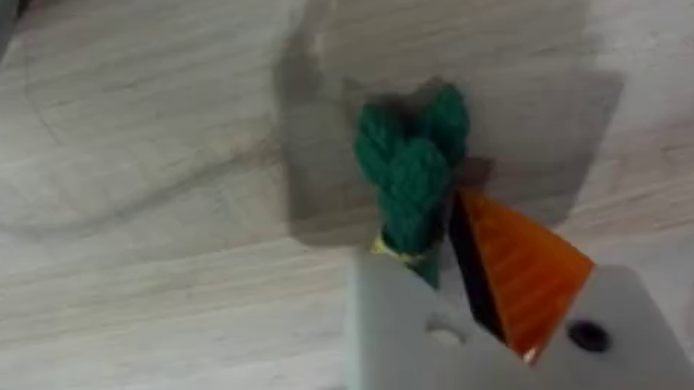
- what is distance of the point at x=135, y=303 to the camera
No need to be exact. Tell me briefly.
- Maybe 20 cm.
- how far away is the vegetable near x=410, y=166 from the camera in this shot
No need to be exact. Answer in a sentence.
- It's about 17 cm away.
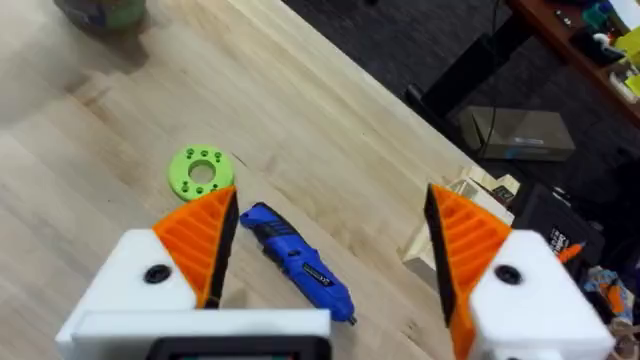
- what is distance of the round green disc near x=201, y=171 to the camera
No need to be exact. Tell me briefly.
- Maybe 54 cm.
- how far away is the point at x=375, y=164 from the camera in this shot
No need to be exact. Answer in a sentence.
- It's about 64 cm away.
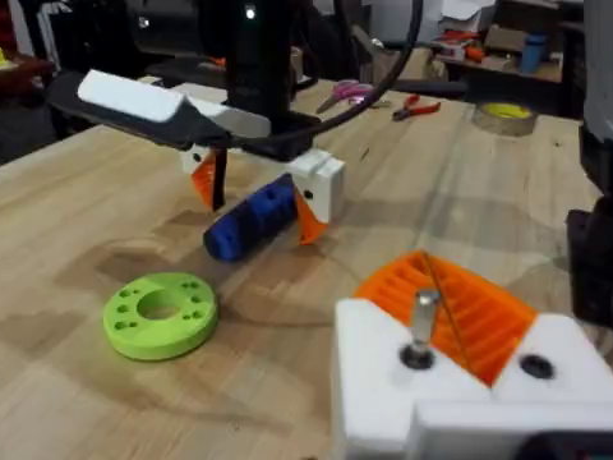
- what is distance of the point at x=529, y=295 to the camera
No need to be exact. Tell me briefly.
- Maybe 43 cm.
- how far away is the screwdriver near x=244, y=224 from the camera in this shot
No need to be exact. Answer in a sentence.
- It's about 46 cm away.
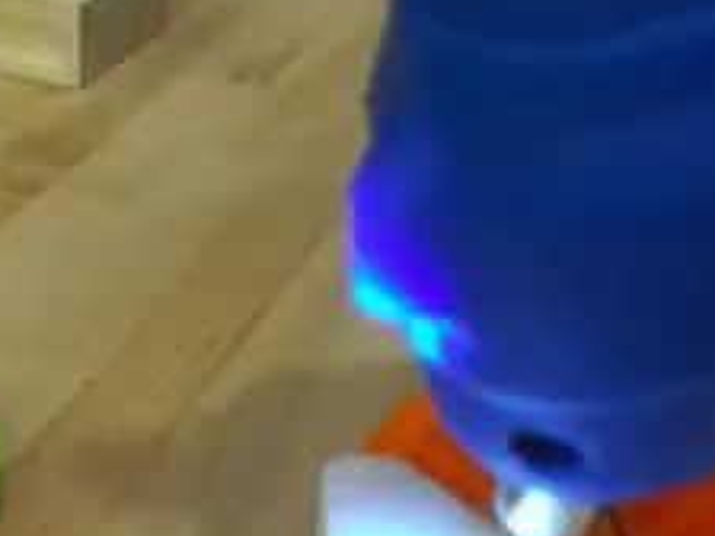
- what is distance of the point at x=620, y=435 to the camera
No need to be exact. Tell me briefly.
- Maybe 13 cm.
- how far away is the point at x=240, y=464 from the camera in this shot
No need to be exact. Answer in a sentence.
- It's about 41 cm away.
